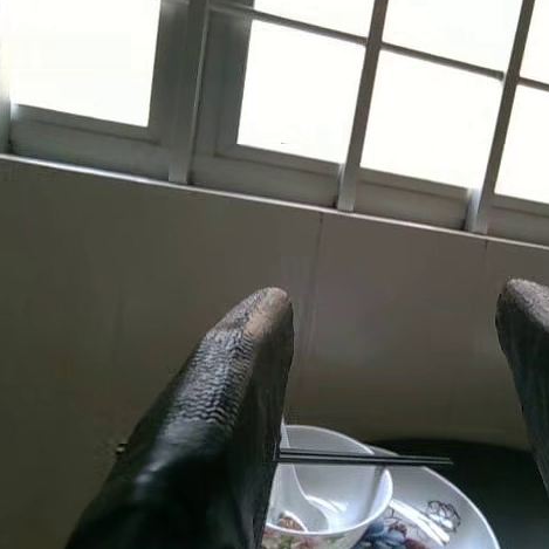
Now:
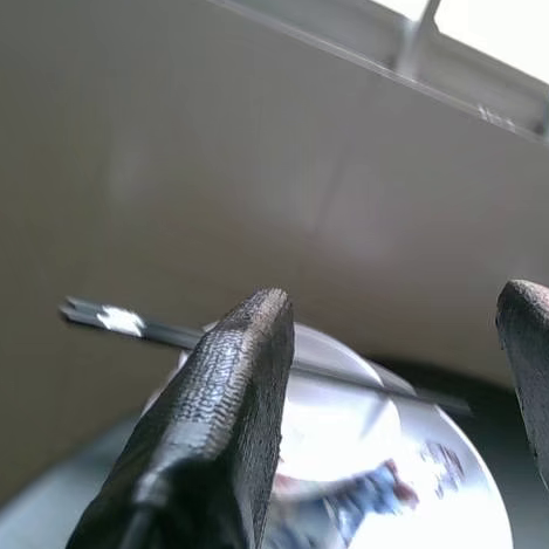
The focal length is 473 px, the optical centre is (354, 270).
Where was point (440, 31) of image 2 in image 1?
[363, 167]
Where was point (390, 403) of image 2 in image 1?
[386, 472]
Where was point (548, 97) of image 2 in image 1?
[464, 197]
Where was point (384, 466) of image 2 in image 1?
[394, 529]
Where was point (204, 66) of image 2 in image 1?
[190, 236]
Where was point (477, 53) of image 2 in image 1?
[398, 177]
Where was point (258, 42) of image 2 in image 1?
[228, 210]
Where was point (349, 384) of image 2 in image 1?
[348, 462]
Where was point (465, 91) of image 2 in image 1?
[397, 207]
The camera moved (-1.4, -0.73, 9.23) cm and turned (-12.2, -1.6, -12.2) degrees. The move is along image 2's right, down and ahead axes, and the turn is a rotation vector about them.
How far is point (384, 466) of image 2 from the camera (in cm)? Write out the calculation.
Match in image 1: (394, 529)
Lens distortion: small
With the camera's turn undone = (394, 529) rotated by (12.2, 1.6, 12.2) degrees = (362, 415)
Parallax in y = 415 − 466 = -51 px
Pixels from centre = 415 − 270 = 145 px
Depth = (focal length × move down − pixels from centre × move ahead) / parallax = (473 × (-0.73) − 145 × 9.23) / (-51) = (-345.29 − 1338.35) / (-51) = -1683.64 / (-51) = 33.0 cm
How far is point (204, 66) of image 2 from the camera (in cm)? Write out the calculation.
Match in image 1: (190, 236)
Lens distortion: small
With the camera's turn undone = (190, 236) rotated by (12.2, 1.6, 12.2) degrees = (220, 99)
Parallax in y = 99 − 66 = 33 px
Pixels from centre = 99 − 270 = -171 px
Depth = (focal length × move down − pixels from centre × move ahead) / parallax = (473 × (-0.73) − (-171) × 9.23) / 33 = (-345.29 − (-1578.33)) / 33 = 1233.04 / 33 = 37.4 cm
